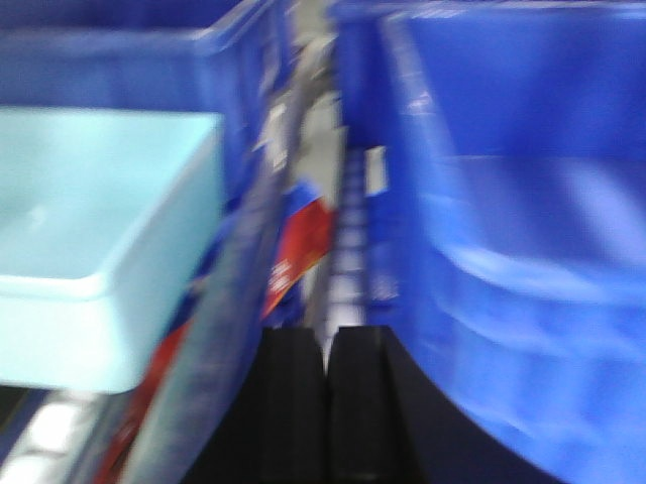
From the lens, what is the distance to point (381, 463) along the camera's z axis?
0.08 metres

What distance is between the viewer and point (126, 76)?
1.446 feet

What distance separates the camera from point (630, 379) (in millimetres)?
202

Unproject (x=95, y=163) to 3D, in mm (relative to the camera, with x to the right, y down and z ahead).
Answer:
(-209, -58, 462)

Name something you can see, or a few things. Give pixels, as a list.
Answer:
- red packet (307,240)

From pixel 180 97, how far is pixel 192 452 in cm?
30.1

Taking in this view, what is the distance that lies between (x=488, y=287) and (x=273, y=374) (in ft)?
0.41

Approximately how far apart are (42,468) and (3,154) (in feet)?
0.99

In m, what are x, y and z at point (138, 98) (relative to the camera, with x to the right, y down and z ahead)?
(-0.167, -0.116, 0.454)

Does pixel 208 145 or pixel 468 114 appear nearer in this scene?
pixel 208 145

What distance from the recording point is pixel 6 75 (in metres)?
0.45

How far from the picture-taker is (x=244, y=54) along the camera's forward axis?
470mm

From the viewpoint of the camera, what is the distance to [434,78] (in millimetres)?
538

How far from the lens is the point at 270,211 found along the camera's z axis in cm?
47.4

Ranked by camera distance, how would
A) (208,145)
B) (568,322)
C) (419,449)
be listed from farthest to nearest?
(208,145), (568,322), (419,449)

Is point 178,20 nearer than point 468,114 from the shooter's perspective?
No

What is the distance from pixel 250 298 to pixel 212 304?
0.03 metres

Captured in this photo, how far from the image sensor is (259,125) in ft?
1.77
